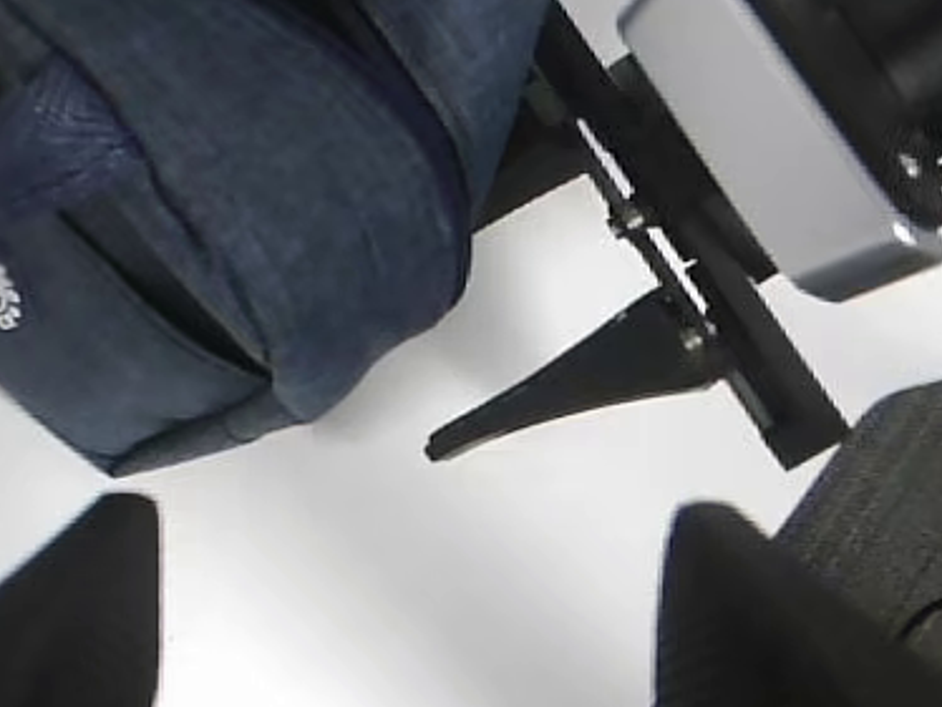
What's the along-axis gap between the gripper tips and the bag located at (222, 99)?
The approach depth from the fingertips to the bag located at (222, 99) is about 7.5 cm.
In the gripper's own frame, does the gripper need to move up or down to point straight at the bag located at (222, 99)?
In gripper coordinates, the vertical direction toward the bag located at (222, 99) is up.
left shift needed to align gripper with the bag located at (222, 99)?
yes
